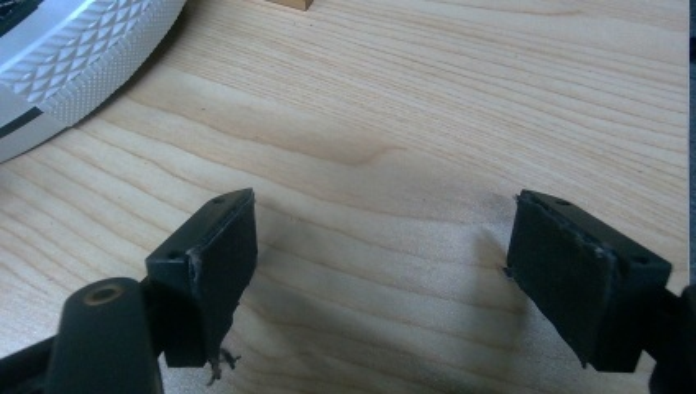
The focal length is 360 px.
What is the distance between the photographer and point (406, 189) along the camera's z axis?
0.377ft

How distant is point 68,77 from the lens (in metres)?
0.112

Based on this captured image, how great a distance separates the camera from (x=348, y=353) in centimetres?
9.3

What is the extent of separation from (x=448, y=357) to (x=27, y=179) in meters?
0.143

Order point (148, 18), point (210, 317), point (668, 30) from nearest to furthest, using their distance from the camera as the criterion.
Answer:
point (210, 317), point (148, 18), point (668, 30)

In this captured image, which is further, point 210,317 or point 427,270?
point 427,270

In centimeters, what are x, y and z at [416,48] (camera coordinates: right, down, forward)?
(2.8, -6.0, 14.4)

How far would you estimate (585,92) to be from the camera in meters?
0.133

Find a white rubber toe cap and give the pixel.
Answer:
(66, 58)

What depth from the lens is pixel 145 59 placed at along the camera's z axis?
0.423ft

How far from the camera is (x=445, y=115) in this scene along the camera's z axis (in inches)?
5.06

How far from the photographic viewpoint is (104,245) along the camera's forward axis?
0.107 m

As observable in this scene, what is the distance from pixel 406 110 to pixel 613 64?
87 mm

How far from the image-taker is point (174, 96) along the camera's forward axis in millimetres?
133

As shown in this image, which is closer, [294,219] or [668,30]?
[294,219]

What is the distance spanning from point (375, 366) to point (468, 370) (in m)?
0.024

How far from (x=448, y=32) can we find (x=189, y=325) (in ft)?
0.472

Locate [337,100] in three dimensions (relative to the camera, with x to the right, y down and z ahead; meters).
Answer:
(-0.004, -0.035, 0.132)
